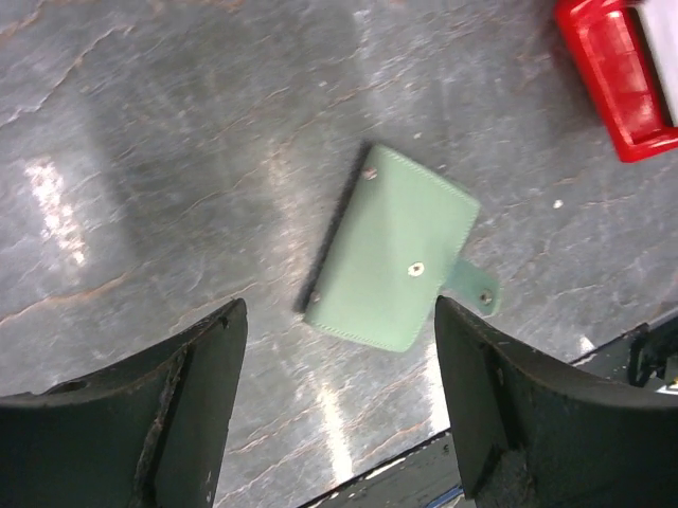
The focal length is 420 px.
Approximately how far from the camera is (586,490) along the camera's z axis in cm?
6.1

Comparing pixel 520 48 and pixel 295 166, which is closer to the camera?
pixel 295 166

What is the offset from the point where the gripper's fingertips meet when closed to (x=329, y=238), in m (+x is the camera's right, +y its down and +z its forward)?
(-0.006, -0.029, 0.080)

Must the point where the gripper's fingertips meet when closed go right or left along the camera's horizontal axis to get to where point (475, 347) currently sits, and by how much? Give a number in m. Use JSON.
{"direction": "right", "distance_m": 0.034}

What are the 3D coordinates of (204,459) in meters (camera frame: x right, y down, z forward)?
(-0.035, 0.052, 0.104)

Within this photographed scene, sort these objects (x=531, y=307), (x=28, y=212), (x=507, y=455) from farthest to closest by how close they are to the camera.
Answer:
(x=531, y=307) → (x=28, y=212) → (x=507, y=455)

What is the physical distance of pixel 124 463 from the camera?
66 mm

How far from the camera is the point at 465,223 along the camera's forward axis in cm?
25.3

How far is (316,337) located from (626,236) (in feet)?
0.94

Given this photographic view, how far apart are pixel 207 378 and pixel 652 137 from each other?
29.8 cm

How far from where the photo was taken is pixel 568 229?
316mm

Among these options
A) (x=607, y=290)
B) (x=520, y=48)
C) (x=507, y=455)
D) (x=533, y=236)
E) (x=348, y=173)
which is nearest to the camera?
(x=507, y=455)

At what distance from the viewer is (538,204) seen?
294 millimetres

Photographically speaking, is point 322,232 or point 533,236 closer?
point 322,232

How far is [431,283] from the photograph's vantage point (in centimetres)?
25.3

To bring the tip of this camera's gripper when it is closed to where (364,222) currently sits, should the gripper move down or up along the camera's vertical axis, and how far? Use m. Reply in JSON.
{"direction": "up", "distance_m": 0.037}

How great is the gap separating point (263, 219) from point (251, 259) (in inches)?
0.85

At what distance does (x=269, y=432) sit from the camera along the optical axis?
0.25 meters

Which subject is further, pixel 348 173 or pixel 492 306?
pixel 492 306

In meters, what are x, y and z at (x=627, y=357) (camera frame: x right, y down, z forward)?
(0.278, 0.100, 0.404)

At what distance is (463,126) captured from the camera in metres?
0.25

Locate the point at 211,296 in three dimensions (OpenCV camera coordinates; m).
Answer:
(-0.068, 0.021, 0.209)

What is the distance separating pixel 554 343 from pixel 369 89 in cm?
26.4

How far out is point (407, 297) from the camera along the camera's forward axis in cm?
24.7

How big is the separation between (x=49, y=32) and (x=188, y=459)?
0.537 ft

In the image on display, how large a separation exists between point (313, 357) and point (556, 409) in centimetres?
19.1

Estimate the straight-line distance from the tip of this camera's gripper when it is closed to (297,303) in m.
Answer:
0.09
